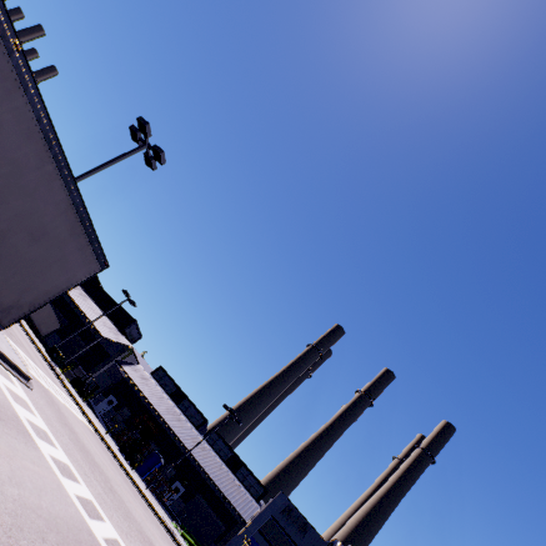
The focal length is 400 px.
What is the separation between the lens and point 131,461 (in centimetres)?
3566

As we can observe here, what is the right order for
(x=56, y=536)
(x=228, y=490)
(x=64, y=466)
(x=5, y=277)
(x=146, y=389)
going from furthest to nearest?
(x=146, y=389) → (x=228, y=490) → (x=64, y=466) → (x=5, y=277) → (x=56, y=536)

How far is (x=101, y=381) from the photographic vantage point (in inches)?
1897

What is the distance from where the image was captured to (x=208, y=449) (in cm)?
4687

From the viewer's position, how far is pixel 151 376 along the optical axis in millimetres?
54116

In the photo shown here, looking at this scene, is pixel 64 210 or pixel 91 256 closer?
pixel 64 210

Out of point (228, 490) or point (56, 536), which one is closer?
point (56, 536)

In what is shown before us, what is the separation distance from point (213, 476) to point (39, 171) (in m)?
41.7

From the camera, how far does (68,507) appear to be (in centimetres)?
838

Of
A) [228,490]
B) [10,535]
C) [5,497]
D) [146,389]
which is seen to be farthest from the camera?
[146,389]

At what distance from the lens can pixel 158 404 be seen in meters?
45.6

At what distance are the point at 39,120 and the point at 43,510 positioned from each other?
7024 mm

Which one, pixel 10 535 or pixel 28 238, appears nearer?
pixel 10 535

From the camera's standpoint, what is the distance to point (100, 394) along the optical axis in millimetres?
49594

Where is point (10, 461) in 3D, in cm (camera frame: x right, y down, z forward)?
(-521, 373, 705)

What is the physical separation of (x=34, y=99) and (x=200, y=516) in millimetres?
48516

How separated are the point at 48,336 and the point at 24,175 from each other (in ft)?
158

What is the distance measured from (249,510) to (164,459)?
12.2 meters

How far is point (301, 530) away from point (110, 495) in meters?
29.4

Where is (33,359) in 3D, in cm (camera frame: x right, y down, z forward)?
(-1571, 565, 2411)

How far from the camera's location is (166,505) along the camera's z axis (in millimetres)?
40526

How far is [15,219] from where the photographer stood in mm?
7042

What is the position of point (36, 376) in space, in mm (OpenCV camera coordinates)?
(-12705, 5573, 19726)
